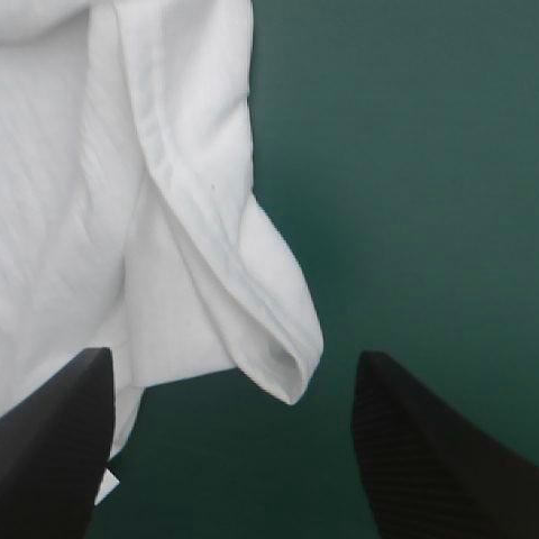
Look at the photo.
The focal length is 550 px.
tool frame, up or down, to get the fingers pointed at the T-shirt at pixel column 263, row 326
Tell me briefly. It's down.
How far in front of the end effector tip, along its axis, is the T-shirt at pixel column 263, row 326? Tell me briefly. 10.5 cm more.
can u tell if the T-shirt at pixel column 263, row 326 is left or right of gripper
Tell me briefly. I'm going with right.
